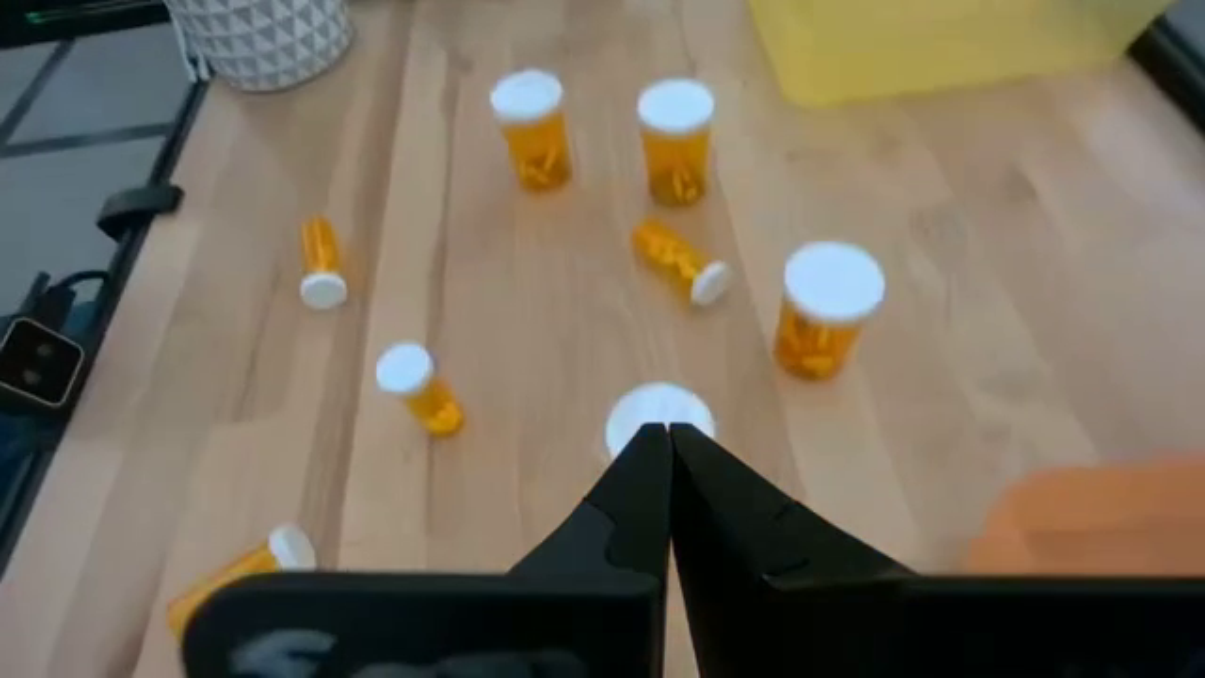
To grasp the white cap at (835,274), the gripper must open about 4.3 cm.
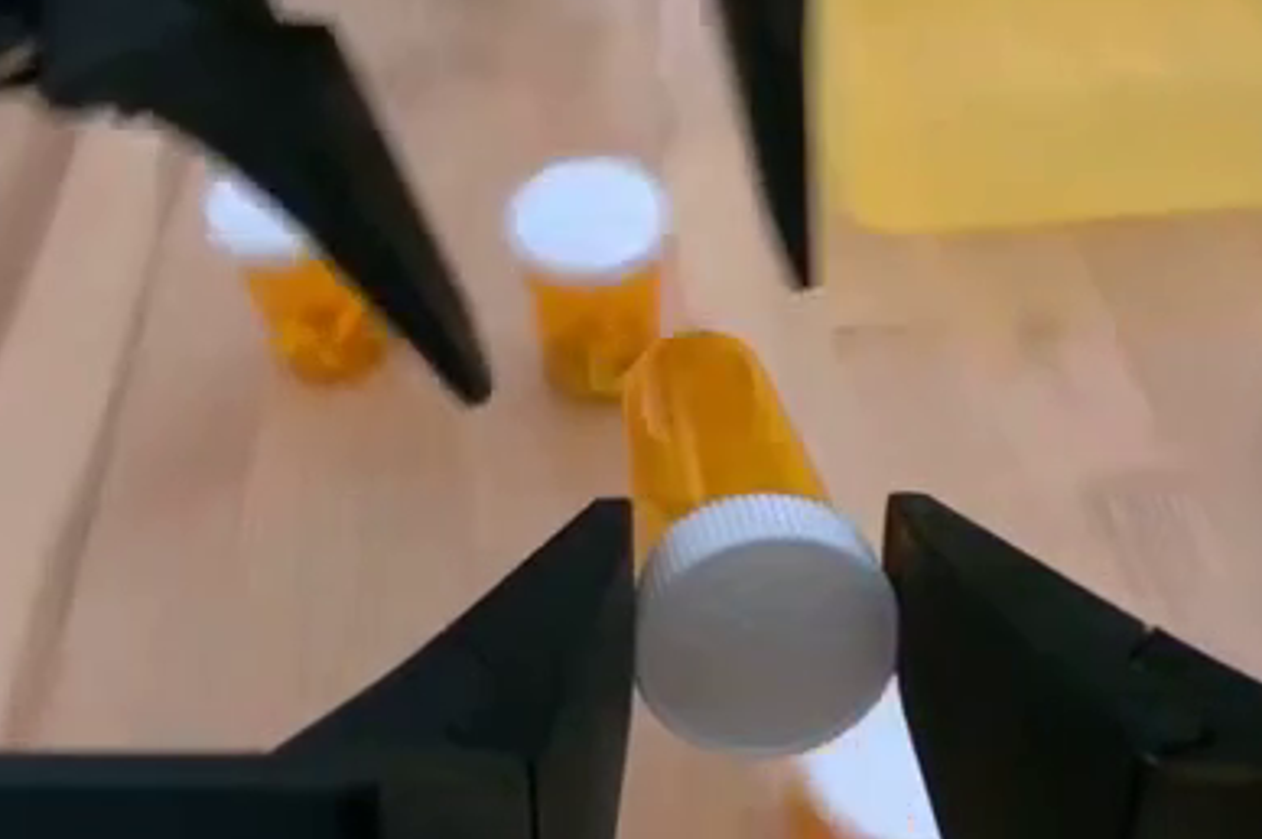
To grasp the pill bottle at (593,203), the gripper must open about 3.6 cm.
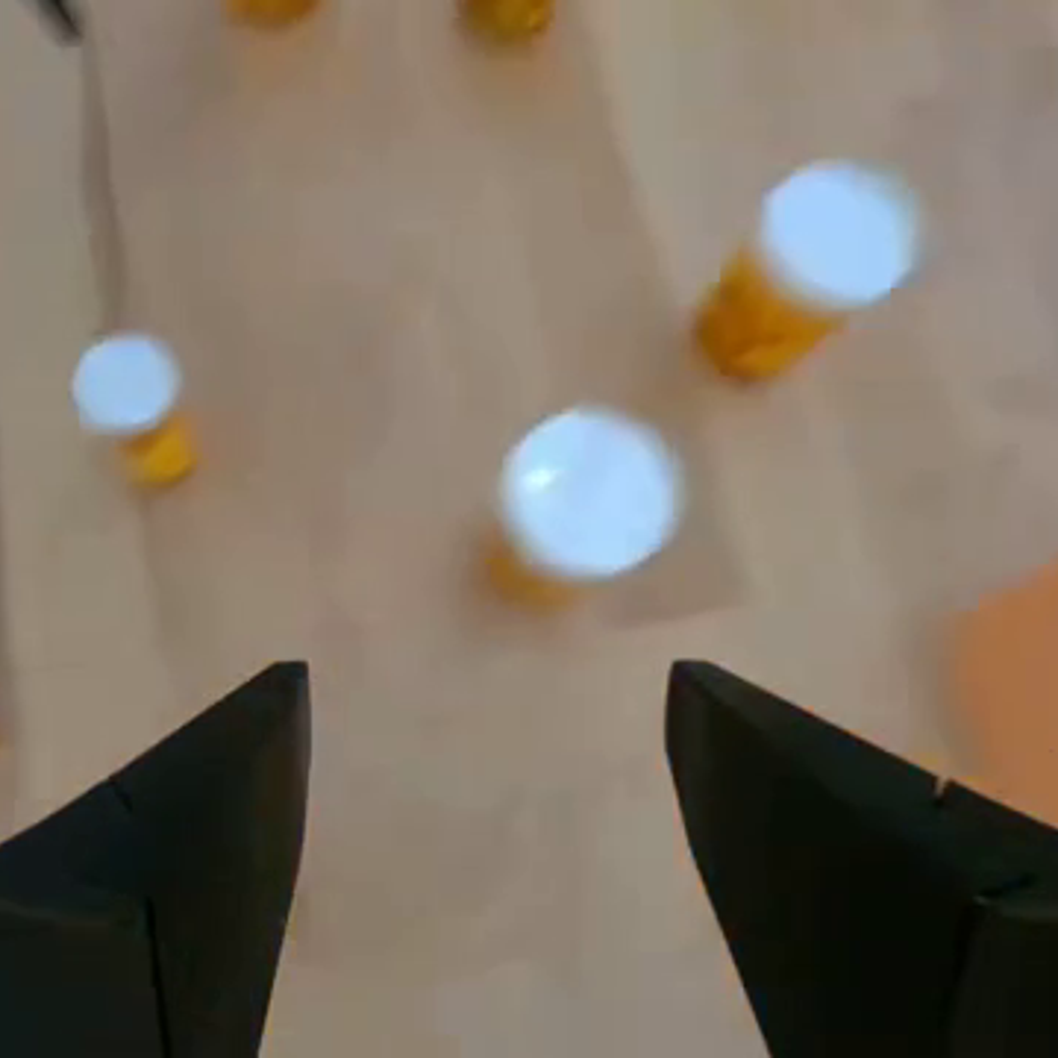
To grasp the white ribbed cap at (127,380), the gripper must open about 2.7 cm.
